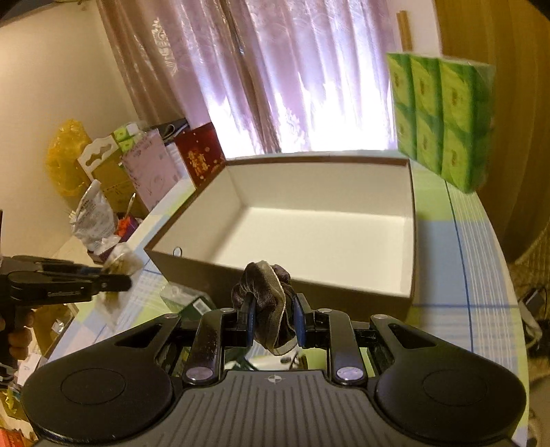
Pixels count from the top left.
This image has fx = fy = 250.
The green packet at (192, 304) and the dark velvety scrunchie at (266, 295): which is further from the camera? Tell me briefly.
The green packet is the farther one.
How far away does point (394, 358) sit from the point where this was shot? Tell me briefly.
It's 2.4 inches away.
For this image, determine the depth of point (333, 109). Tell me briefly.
Somewhere near 53.7 inches.
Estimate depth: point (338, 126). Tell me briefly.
Somewhere near 56.6 inches.
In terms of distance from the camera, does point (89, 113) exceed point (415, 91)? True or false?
true
